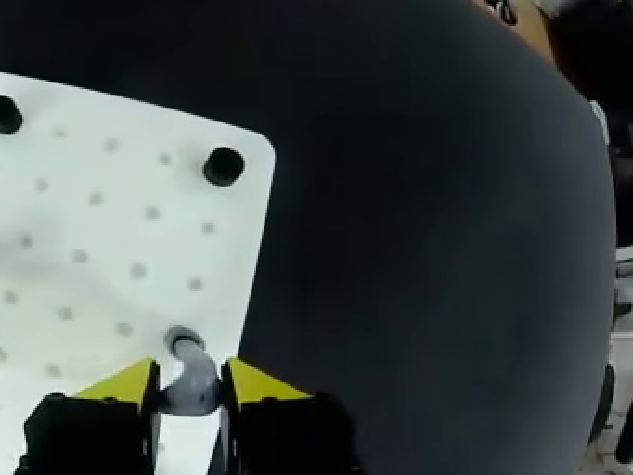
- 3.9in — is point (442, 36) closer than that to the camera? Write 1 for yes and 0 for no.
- 0
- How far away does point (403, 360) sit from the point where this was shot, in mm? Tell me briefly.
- Looking through the camera, point (403, 360) is about 171mm away.
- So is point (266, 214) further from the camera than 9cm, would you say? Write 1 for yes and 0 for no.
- 1
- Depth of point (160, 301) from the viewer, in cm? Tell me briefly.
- Looking through the camera, point (160, 301) is about 12.2cm away.
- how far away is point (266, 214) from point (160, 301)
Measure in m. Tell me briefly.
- The vector from point (160, 301) to point (266, 214) has a length of 0.051m.
